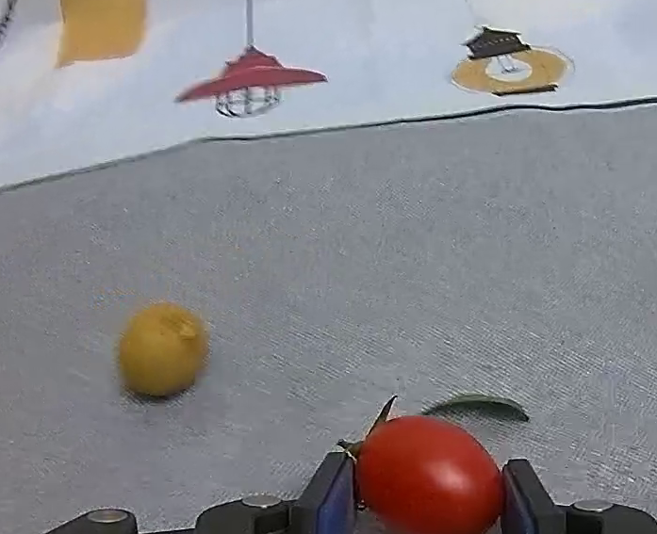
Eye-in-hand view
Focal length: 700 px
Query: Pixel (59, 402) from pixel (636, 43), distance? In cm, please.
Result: That's roughly 34.4 cm.
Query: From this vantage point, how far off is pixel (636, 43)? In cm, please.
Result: 36.0 cm from the camera.
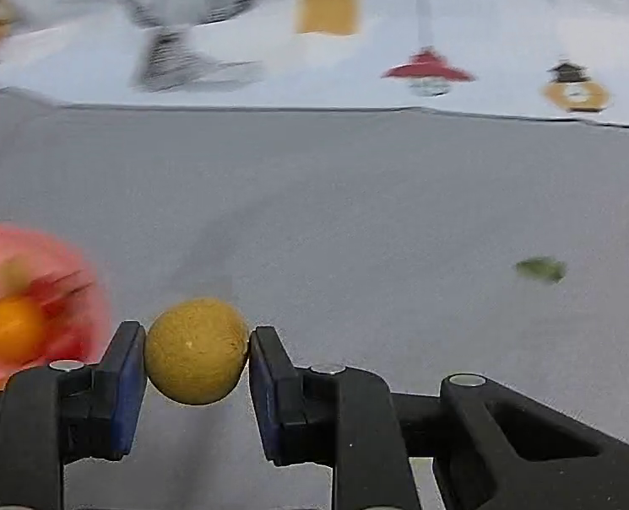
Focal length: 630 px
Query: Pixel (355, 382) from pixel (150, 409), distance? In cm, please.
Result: That's roughly 24.9 cm.
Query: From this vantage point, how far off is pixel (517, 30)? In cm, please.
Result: 58.2 cm from the camera.
